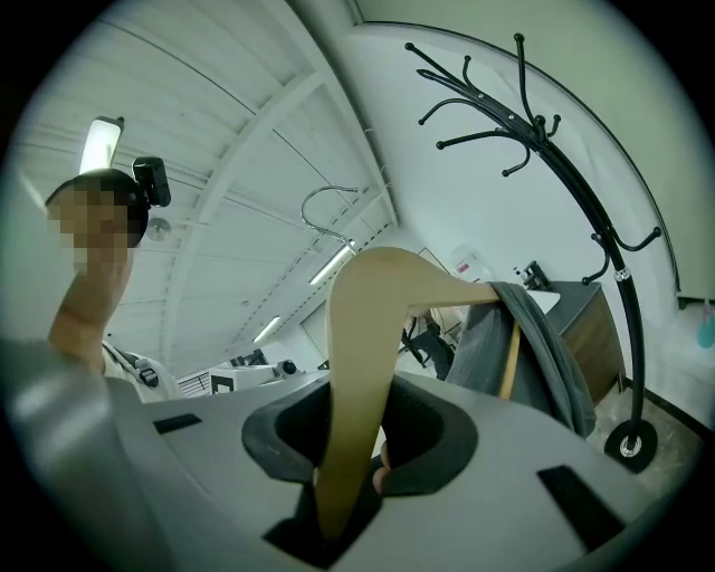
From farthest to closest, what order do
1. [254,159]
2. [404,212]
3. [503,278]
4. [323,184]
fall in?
[404,212]
[323,184]
[503,278]
[254,159]

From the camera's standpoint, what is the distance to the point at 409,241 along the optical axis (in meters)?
4.327

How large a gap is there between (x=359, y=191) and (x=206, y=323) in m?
3.643

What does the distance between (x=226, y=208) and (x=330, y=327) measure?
77.42 inches

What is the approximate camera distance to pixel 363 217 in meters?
3.267

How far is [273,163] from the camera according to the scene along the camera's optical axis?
1298 millimetres

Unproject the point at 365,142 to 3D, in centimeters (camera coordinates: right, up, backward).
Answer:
(7.0, 153.3, -149.6)

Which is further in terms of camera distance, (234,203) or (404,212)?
(404,212)

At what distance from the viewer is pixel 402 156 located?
143.9 cm

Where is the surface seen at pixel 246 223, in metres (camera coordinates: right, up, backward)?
(-1.301, 0.702, -1.669)

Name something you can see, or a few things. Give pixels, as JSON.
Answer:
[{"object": "metal hook", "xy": [320, 229]}, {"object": "garment", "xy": [536, 336]}, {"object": "hanger", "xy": [369, 336]}]

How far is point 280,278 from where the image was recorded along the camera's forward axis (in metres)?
3.204

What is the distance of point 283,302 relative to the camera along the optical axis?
4.114 m

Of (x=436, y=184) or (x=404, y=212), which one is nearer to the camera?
(x=436, y=184)

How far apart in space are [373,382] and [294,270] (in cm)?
345.3

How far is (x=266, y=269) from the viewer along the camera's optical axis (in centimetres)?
265.2

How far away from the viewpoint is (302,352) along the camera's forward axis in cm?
544.7

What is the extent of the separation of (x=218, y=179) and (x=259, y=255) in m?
1.444
